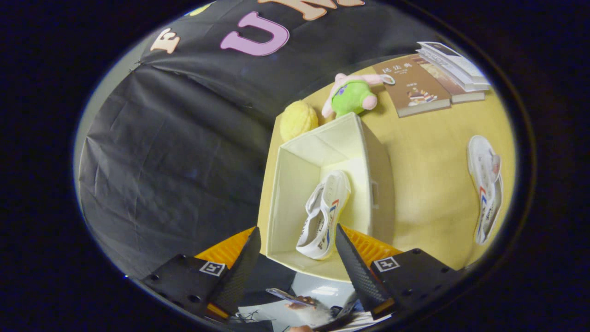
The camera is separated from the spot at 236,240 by 10.7 cm.
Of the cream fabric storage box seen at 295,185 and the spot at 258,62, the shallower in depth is the cream fabric storage box seen at 295,185.
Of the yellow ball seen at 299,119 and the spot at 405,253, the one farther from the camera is the yellow ball seen at 299,119.
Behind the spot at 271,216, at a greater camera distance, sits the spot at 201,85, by 35.6 cm.
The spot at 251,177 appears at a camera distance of 87.2 cm.
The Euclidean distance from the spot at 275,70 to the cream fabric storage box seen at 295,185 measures 72.7 cm.
